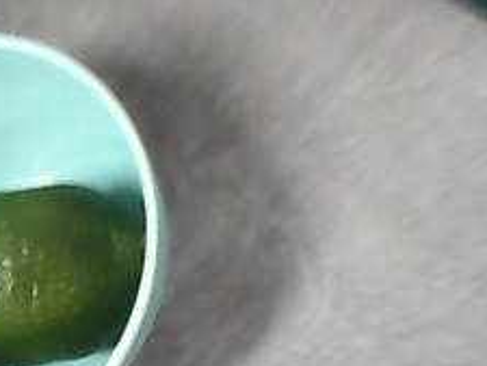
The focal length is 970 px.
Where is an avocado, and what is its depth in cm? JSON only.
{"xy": [11, 278], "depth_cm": 26.3}
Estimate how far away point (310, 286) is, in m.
0.29
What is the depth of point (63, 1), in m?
0.33
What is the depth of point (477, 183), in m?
0.28
